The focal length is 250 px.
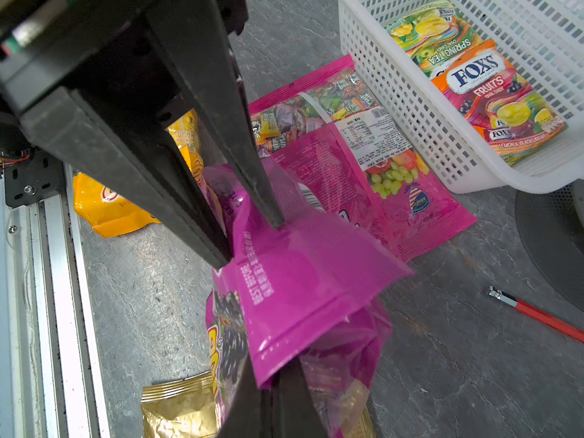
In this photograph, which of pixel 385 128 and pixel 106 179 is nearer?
pixel 106 179

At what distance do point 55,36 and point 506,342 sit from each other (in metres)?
0.412

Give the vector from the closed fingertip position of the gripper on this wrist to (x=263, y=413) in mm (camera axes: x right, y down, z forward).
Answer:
(0, -1, -31)

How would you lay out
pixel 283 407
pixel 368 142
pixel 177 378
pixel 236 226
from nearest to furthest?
pixel 283 407, pixel 236 226, pixel 177 378, pixel 368 142

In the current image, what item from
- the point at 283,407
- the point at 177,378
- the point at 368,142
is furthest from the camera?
the point at 368,142

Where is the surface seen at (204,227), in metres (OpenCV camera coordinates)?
(-0.036, 0.003, 0.098)

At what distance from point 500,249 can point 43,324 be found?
54.4 cm

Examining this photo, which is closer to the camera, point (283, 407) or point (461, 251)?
point (283, 407)

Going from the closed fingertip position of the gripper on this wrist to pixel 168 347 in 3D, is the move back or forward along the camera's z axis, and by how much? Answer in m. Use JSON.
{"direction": "forward", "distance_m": 0.163}

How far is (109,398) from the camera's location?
242mm

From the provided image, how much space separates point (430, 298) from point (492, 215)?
138 millimetres

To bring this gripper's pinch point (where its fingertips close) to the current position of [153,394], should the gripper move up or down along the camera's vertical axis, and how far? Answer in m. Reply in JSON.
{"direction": "down", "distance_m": 0.115}

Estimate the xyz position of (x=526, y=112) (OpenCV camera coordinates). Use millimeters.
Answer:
(311, -133, 353)

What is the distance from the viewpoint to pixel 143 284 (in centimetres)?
27.6

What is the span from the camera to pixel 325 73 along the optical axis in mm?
361

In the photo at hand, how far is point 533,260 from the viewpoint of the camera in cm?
31.9

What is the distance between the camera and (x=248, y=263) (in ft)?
0.319

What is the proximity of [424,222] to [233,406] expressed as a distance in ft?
1.011

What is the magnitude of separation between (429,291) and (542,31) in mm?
367

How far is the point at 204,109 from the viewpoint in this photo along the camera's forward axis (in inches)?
3.34

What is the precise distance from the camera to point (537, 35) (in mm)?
361

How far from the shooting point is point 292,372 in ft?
0.239

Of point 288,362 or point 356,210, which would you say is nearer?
point 288,362

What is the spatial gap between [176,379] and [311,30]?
51.2cm

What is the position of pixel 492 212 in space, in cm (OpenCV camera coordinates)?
(25.5, -0.9, 33.8)

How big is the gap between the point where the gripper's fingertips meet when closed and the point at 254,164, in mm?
70

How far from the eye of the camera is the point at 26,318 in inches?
10.04
